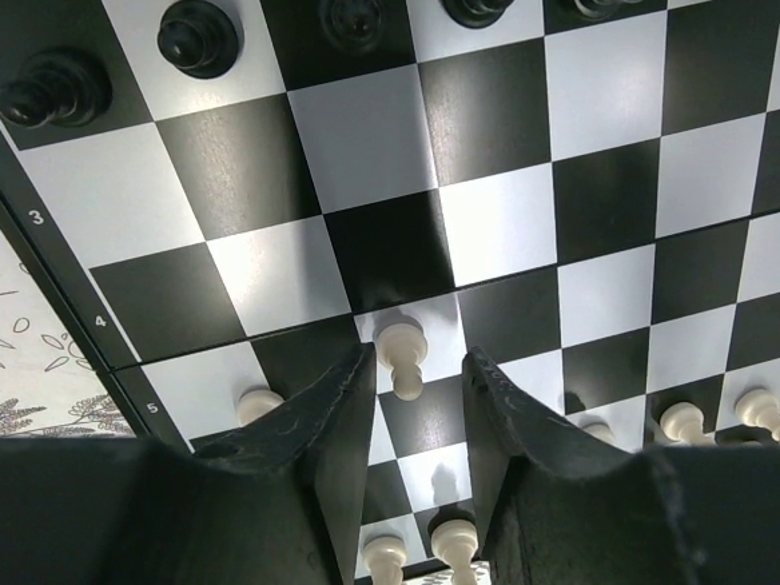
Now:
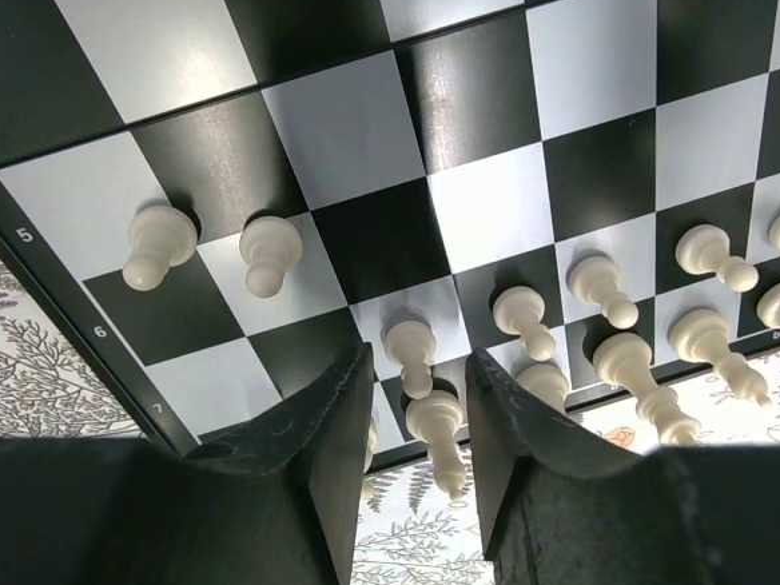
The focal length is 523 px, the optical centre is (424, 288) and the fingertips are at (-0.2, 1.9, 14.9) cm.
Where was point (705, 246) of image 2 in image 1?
[685, 423]
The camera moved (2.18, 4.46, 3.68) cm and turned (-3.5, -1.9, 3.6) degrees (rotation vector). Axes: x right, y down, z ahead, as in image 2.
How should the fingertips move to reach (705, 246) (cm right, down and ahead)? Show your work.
Match in image 1: (685, 423)
Lens distortion: small
With the camera's turn undone = (685, 423) rotated by (3.5, 1.9, -3.6) degrees = (711, 374)
Shift in y = 374 - 246 = 128 px
Pixels from centre = 374 - 288 = 86 px
Depth = (focal length * move down - pixels from centre * move ahead) / shift = (523 * 4.46 - 86 * 3.68) / 128 = (2332.58 - 316.48) / 128 = 2016.1 / 128 = 15.8 cm
Right of the camera ≈ 8.7 cm
Down from the camera ≈ -1.3 cm
Offset = (right, down, depth) - fingertips = (8.7, -1.3, 15.8) - (-0.2, 1.9, 14.9) = (8.9, -3.2, 0.9) cm
Would closing now pinch that exact spot? no
